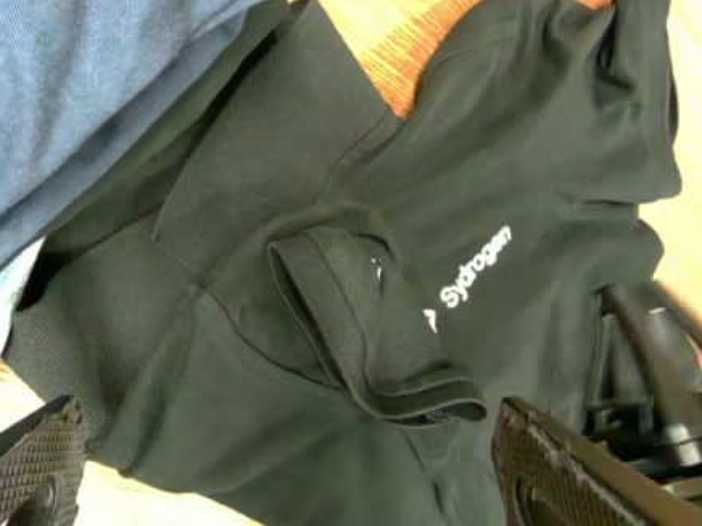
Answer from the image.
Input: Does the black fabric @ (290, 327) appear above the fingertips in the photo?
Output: Yes.
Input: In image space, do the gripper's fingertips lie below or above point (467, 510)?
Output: Above.
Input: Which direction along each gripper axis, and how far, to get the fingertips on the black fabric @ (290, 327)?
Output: Left: 1 mm, down: 61 mm, forward: 113 mm.
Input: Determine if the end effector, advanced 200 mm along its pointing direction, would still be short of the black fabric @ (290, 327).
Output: No.
